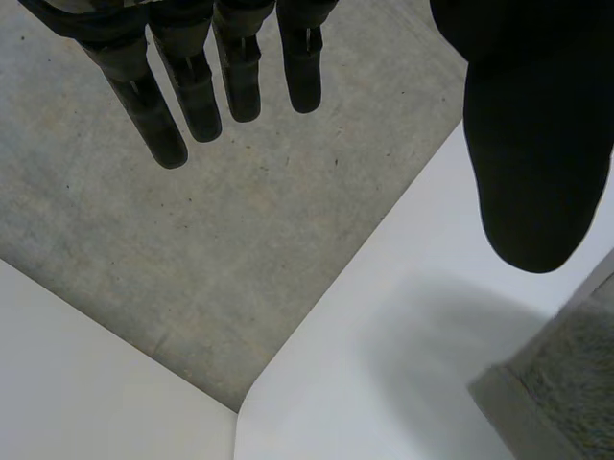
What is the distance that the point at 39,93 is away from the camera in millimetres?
451

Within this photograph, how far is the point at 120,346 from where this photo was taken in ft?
1.537

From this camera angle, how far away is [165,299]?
50.0 cm

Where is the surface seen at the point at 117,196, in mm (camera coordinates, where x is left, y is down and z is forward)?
(242, -46, 477)

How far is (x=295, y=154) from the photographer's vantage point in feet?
1.640

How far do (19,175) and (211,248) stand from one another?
248mm

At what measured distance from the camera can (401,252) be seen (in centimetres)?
39.6

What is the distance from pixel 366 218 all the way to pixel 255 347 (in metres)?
0.236

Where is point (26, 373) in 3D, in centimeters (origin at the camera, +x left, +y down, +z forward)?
(25.6, 12.8, 34.0)

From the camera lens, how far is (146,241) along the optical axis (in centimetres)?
48.8

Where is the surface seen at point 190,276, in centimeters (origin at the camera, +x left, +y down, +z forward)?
(15.6, 5.8, 50.1)

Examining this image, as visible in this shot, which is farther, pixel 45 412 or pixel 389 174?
pixel 389 174

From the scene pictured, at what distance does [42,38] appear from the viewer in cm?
44.4

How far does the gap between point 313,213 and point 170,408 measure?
0.294 metres

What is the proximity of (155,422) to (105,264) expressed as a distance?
0.210 meters

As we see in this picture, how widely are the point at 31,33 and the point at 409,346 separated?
1.770 feet

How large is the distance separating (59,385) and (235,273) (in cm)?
22.7

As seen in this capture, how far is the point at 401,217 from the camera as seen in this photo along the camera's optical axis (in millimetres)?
468

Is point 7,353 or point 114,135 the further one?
point 114,135

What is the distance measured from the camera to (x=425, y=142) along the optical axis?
0.520 meters

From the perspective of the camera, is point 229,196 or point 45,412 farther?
point 229,196
